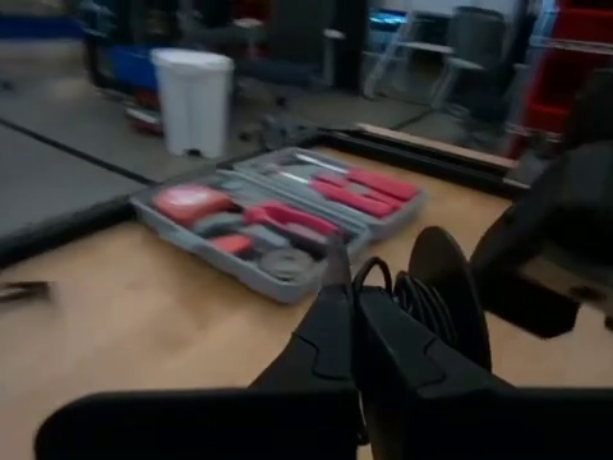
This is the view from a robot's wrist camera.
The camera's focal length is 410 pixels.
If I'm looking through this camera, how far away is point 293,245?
35.5cm or so.
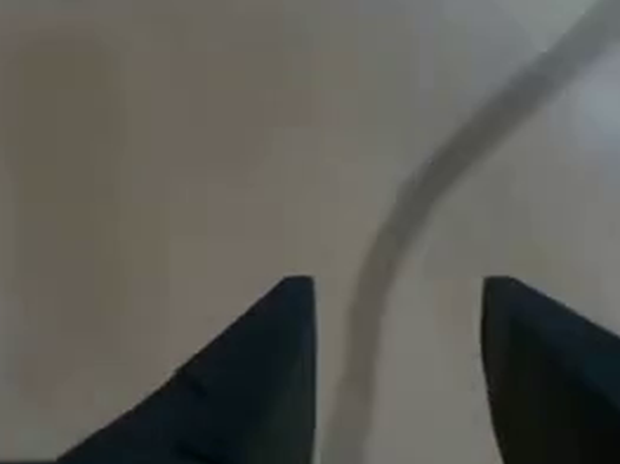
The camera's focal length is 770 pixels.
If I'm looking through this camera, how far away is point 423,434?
16.4cm or so.
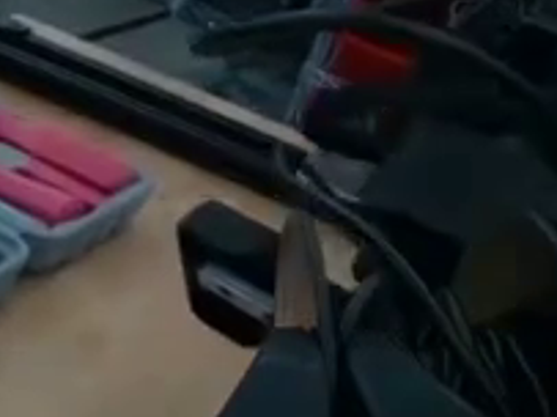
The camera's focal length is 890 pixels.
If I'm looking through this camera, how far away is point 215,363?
39.3cm or so.
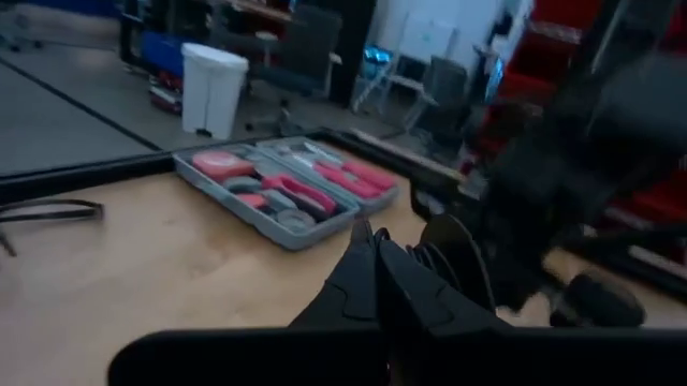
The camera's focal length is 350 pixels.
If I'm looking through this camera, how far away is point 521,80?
163.2cm or so.
